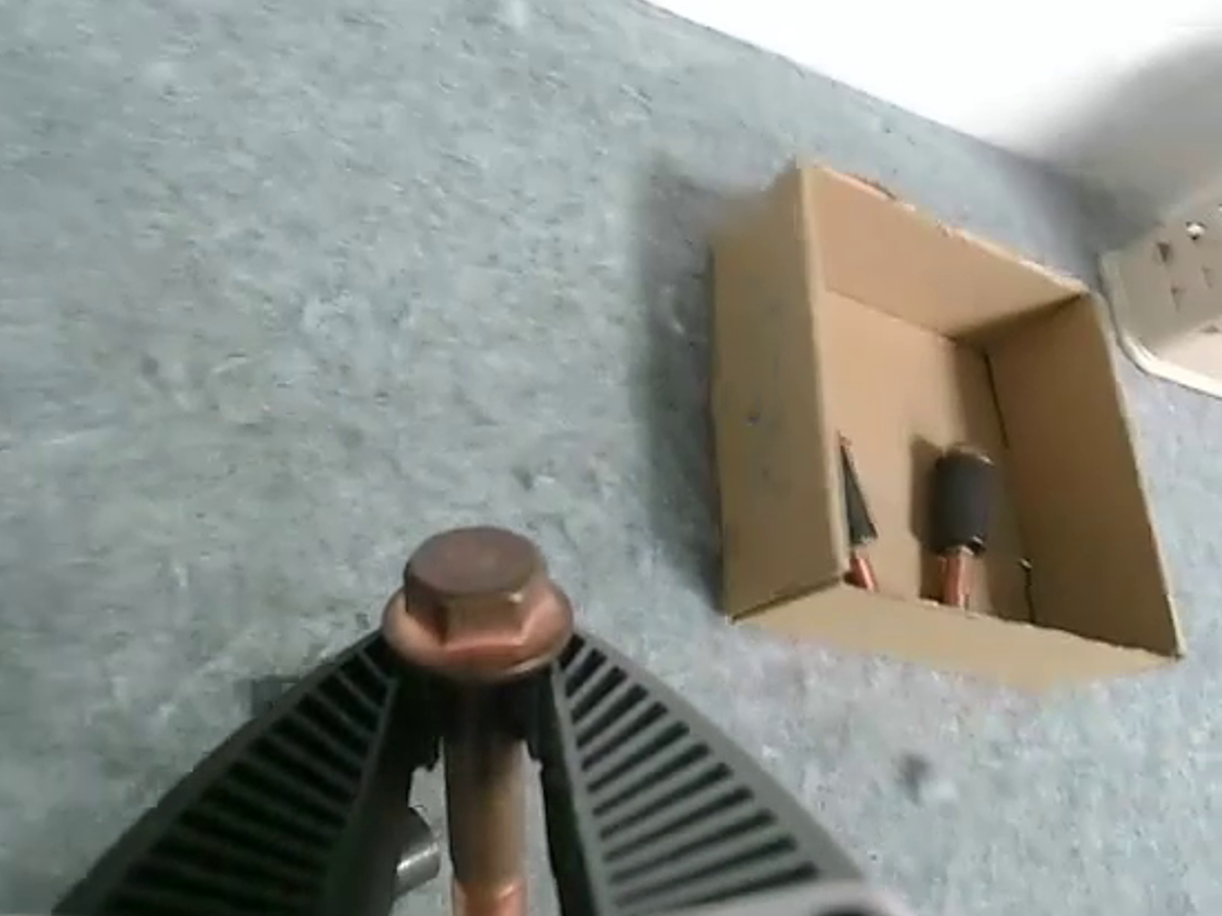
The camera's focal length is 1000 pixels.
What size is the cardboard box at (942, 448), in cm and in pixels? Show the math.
True size ≈ 16.1 cm
Edges: (930, 218), (954, 667)
Apparent size = √((954 − 930)² + (667 − 218)²) = 450 px
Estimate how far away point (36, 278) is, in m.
0.25
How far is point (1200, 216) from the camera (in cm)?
48.2
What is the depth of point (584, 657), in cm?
11.4
